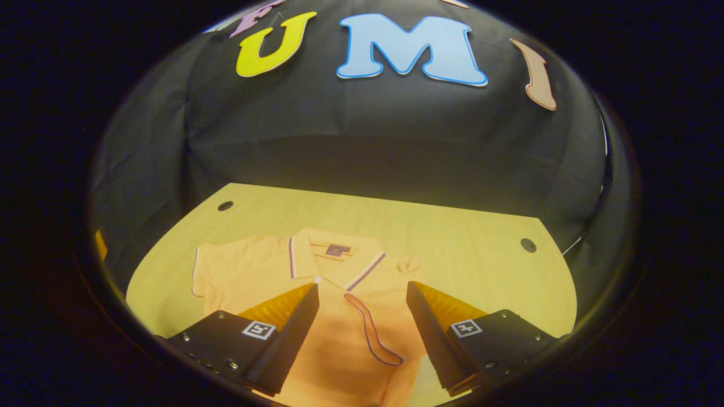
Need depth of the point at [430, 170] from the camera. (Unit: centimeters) approximately 40.5 cm
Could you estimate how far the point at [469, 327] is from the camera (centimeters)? approximately 6.0 cm
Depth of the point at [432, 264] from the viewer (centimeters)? approximately 27.6 cm
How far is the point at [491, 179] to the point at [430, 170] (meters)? approximately 0.172 m
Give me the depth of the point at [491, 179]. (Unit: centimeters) approximately 37.3 cm
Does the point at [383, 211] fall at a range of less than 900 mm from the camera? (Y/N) Y
